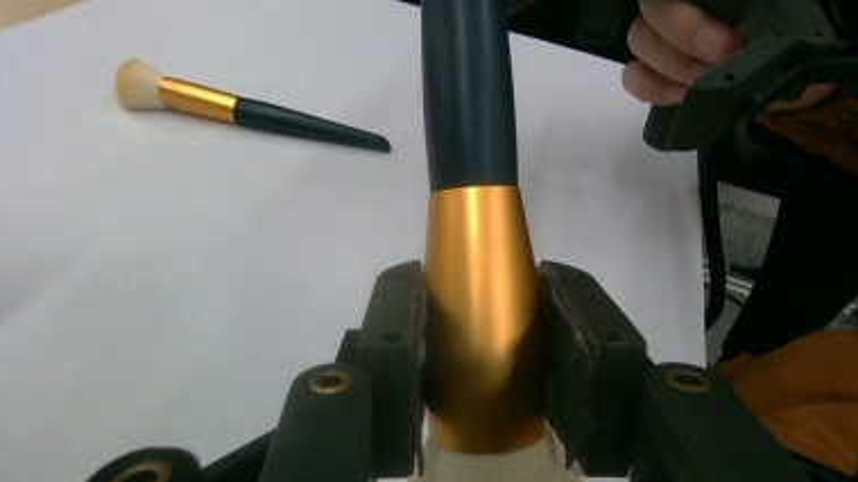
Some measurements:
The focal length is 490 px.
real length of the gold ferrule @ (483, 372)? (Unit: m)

0.041

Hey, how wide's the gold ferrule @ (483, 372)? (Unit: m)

0.017

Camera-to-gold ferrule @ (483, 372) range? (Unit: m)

0.075

